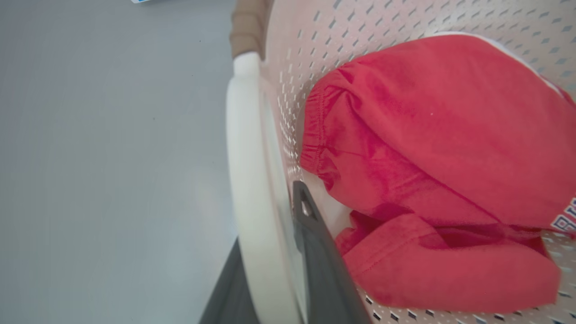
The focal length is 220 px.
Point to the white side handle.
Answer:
[245,148]

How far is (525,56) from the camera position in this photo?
0.584 feet
